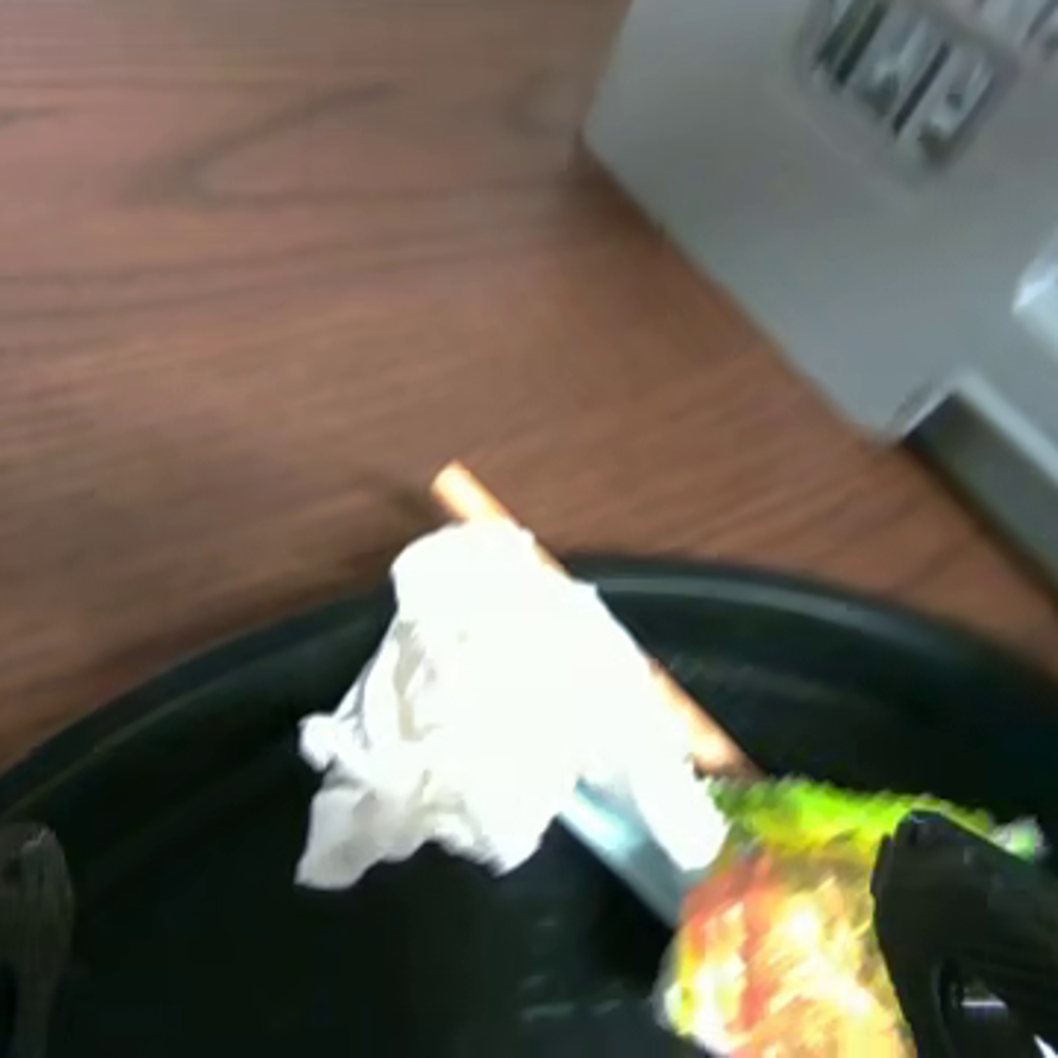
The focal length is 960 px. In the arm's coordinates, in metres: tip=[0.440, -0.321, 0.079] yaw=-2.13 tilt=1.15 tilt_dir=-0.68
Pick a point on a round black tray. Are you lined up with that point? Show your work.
Round black tray: pixel (448, 959)
Where the gripper would land if lowered vertically: (346, 1028)
Offset right in the picture ~ 0.017 m
Offset up in the picture ~ 0.012 m
Picture right, in the arm's axes = (cos(yaw), sin(yaw)) = (cos(-2.13), sin(-2.13)) = (-0.531, -0.848)
Picture up, in the arm's axes = (-sin(yaw), cos(yaw)) = (0.848, -0.531)
Move = offset right * picture right + offset up * picture up = 0.017 * (-0.531, -0.848) + 0.012 * (0.848, -0.531) = (0.001, -0.021) m
Target = tip + move = (0.440, -0.321) + (0.001, -0.021) = (0.441, -0.342) m
Distance to move = sqrt(0.001**2 + (-0.021)**2) = 0.021 m
Lined up (within 0.02 m)? 0.021 >= 0.02, so no
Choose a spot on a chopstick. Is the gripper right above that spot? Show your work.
Chopstick: pixel (459, 495)
Where the gripper would land if lowered vertically: (346, 1028)
Offset right in the picture ~ 0.010 m
Offset up in the picture ~ 0.092 m
Picture right, in the arm's axes = (cos(yaw), sin(yaw)) = (cos(-2.13), sin(-2.13)) = (-0.531, -0.848)
Picture up, in the arm's axes = (-sin(yaw), cos(yaw)) = (0.848, -0.531)
Move = offset right * picture right + offset up * picture up = 0.010 * (-0.531, -0.848) + 0.092 * (0.848, -0.531) = (0.073, -0.057) m
Target = tip + move = (0.440, -0.321) + (0.073, -0.057) = (0.513, -0.378) m
Distance to move = sqrt(0.073**2 + (-0.057)**2) = 0.093 m
Lined up (within 0.02 m)? 0.093 >= 0.02, so no
